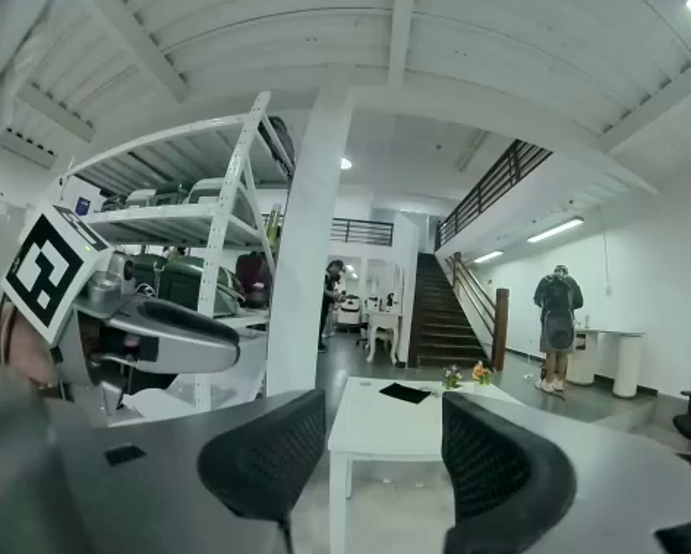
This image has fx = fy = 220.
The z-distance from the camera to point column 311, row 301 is 1.22 m.
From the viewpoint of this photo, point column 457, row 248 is 4.86 m away.
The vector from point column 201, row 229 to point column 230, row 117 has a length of 0.50 m.
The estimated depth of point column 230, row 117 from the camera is 0.81 m.
